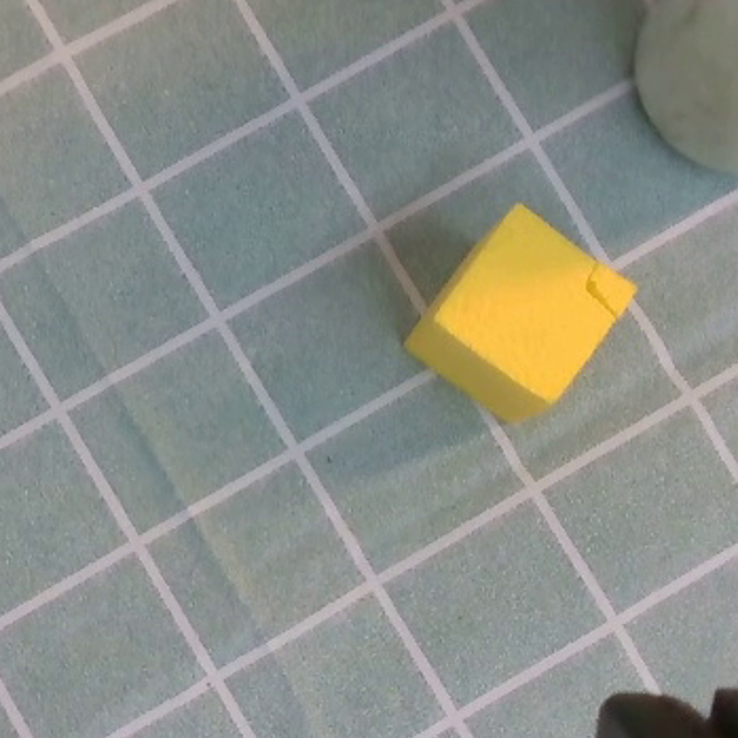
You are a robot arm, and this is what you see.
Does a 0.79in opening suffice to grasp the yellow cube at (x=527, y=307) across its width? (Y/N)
N.

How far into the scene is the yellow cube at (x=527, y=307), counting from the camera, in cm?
30.5

